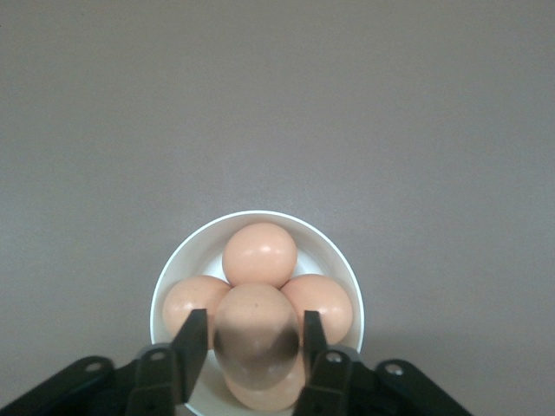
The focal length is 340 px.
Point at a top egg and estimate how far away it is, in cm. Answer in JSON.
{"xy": [261, 251], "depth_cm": 19.5}
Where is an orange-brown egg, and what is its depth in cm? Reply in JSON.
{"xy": [197, 292], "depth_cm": 18.6}
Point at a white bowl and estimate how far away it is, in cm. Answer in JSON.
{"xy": [197, 256], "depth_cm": 21.6}
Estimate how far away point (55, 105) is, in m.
0.273
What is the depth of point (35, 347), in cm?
22.8
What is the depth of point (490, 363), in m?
0.214
